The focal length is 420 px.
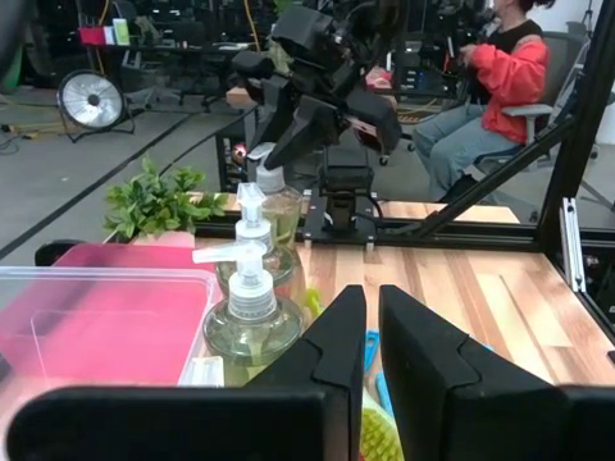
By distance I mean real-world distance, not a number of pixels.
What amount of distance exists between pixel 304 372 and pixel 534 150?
625 mm

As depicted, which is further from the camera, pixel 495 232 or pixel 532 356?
pixel 495 232

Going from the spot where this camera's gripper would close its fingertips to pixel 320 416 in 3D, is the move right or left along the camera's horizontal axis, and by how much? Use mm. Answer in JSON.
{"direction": "left", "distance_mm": 17}

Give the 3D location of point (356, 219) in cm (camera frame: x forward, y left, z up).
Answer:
(68.5, -8.3, 1.8)

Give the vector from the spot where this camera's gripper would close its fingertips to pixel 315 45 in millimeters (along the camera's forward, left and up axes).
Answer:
(255, 10, 182)

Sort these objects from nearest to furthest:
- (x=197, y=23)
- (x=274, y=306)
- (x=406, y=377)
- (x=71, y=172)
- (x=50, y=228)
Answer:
1. (x=406, y=377)
2. (x=274, y=306)
3. (x=50, y=228)
4. (x=71, y=172)
5. (x=197, y=23)

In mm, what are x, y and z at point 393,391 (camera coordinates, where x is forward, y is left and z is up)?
(89, -19, -35)

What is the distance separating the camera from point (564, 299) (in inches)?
21.74

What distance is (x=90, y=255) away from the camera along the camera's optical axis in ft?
1.721

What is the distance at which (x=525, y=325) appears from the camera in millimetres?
507

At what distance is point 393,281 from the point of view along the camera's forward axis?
1.944ft

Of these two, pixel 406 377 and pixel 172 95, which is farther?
pixel 172 95

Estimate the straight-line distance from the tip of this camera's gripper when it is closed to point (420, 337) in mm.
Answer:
36

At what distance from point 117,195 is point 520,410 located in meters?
0.601

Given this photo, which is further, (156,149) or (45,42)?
(45,42)

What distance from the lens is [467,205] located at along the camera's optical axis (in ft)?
2.085

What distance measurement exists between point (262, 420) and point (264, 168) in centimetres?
38.4

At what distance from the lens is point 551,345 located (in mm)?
475

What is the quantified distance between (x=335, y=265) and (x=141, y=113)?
150.94 inches

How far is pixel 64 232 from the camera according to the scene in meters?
2.353

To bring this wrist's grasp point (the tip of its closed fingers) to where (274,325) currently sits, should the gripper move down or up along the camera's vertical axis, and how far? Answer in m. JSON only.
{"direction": "down", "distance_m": 0.035}

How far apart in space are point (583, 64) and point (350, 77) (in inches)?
14.56

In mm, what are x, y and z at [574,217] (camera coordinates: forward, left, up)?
(597, -404, 20)

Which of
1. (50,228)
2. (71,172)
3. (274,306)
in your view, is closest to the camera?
(274,306)

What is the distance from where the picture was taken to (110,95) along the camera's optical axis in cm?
356.1

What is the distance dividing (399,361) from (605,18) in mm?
614

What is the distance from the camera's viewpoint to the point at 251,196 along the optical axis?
0.929ft
